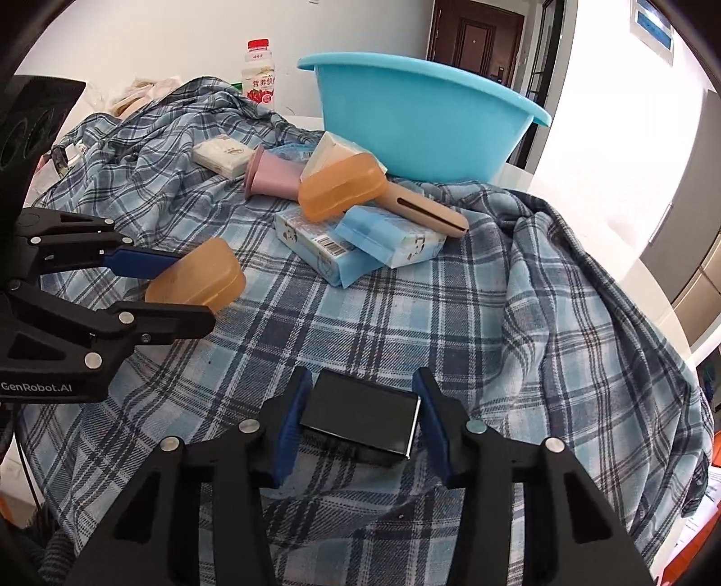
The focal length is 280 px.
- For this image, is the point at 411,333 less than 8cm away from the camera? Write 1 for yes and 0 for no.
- 0
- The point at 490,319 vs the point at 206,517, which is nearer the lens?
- the point at 206,517
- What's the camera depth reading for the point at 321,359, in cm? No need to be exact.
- 14cm
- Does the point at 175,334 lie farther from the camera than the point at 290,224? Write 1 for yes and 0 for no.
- 0
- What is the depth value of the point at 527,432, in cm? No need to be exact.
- 12cm
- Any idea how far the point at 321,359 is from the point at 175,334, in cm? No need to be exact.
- 8cm
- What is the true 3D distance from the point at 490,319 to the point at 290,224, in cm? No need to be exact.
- 15cm
